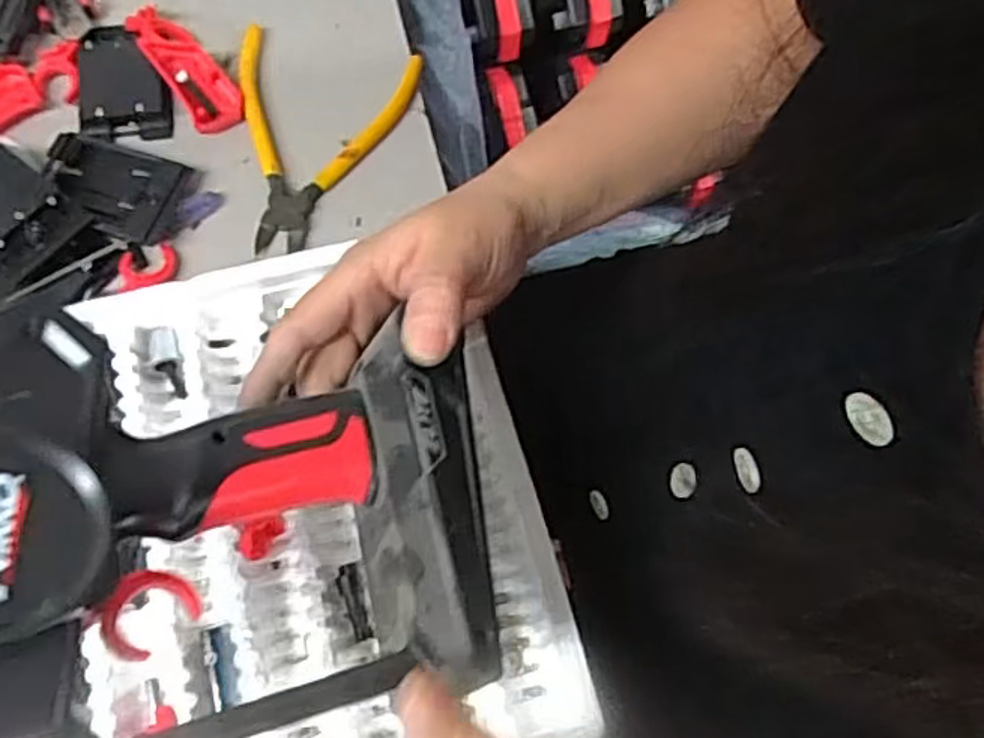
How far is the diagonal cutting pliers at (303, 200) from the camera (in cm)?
48.5
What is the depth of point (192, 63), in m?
0.487
